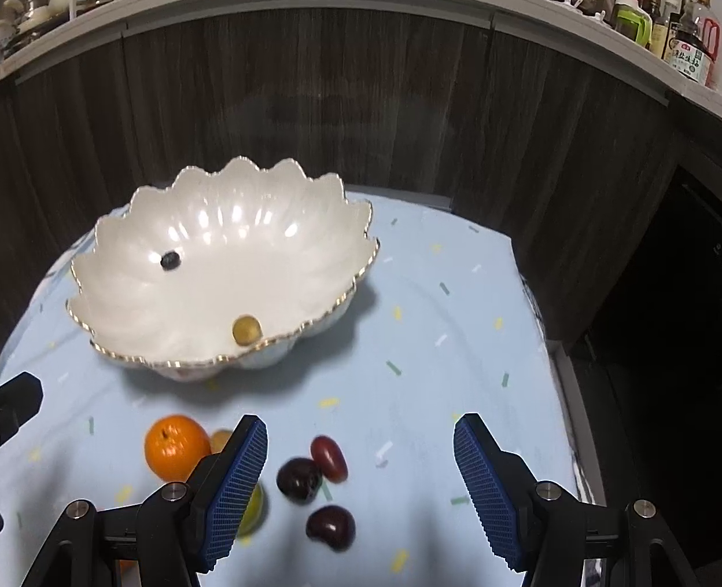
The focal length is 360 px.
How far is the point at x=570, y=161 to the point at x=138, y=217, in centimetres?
Straight line: 64.7 cm.

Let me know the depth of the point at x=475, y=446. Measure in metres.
About 0.092 m.

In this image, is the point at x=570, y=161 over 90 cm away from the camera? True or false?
False

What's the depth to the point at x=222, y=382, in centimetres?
Its depth is about 25.6 cm.

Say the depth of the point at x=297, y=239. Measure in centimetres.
Maybe 37.3 cm.

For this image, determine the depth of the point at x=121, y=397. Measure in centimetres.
That's 23.1 cm.

